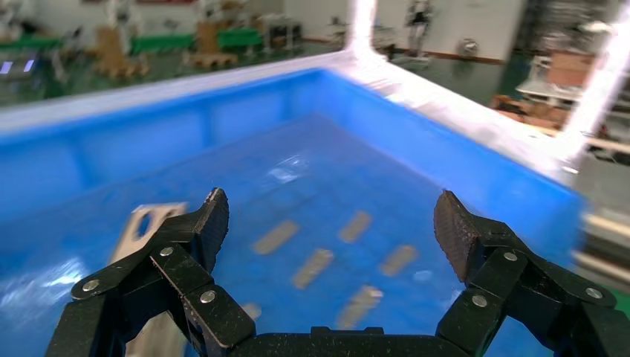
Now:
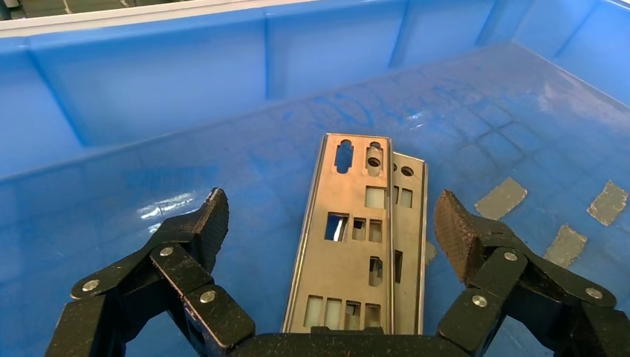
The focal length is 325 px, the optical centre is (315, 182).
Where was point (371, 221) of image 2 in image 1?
hidden
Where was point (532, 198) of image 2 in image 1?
[300, 232]
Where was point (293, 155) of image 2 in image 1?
[104, 228]
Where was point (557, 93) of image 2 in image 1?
[340, 150]
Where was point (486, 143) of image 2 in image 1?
[276, 195]
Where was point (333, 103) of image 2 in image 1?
[151, 179]
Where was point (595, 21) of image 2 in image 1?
[354, 100]
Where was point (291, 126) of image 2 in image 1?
[107, 204]
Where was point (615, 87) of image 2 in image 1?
[375, 143]
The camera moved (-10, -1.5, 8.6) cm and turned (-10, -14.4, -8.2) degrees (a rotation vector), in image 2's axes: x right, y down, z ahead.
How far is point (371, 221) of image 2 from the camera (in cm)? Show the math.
Same point in image 1: hidden, so can't triangulate
Depth by eye ≈ 19.8 cm
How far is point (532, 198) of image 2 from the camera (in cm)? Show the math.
Same point in image 1: (300, 232)
Lens distortion: small
Corrected for the turn = (300, 232) rotated by (10, 14.4, 8.2) degrees = (379, 178)
Parallax in x = 379 - 532 = -153 px
Pixels from centre = 379 - 315 = 64 px
Depth = (focal length × move right - pixels from centre × move ahead) / parallax = (325 × (-10) - 64 × 8.6) / (-153) = (-3250 - 550.4) / (-153) = -3800.4 / (-153) = 24.8 cm
